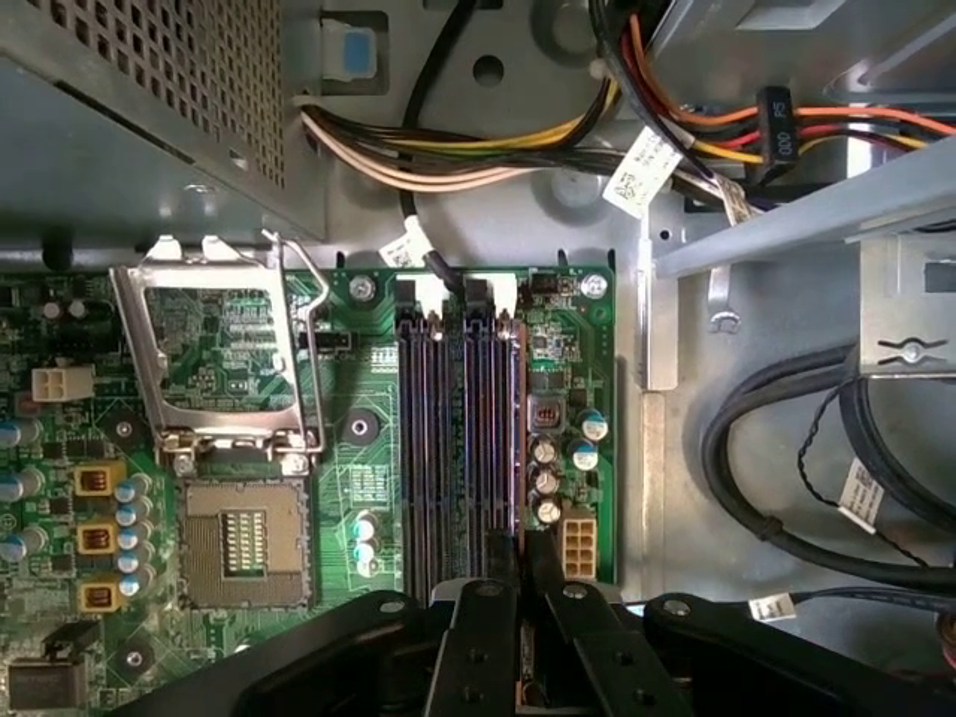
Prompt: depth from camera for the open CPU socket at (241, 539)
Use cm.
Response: 18.6 centimeters.

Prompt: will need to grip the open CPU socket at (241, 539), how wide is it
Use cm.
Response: 4.0 centimeters.

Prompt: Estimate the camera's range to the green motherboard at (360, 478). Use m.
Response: 0.186 meters.

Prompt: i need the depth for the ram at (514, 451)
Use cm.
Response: 17.8 centimeters.

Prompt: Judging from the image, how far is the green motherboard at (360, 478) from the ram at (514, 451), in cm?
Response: 5.0 centimeters.

